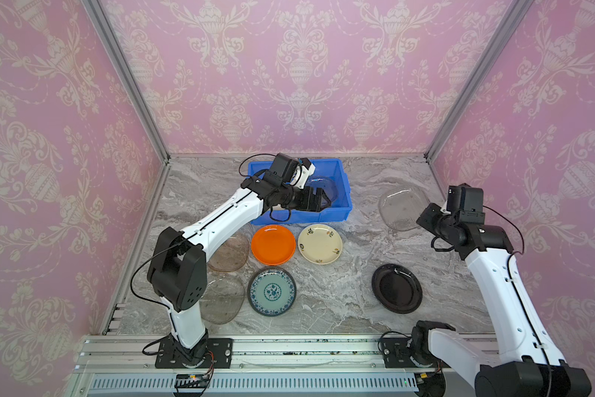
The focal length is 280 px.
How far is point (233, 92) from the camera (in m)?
1.030
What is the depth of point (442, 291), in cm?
85.9
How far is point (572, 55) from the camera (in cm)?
66.6
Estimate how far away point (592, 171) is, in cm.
62.0
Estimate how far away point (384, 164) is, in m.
1.210
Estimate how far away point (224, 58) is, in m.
0.932
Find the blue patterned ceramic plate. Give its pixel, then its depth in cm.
(272, 291), 85.8 cm
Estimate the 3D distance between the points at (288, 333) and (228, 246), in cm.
34.0
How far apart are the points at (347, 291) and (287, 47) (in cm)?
80.2
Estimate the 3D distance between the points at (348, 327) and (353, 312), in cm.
4.5
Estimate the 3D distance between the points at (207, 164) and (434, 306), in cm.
98.0
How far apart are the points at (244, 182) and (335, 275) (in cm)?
48.0
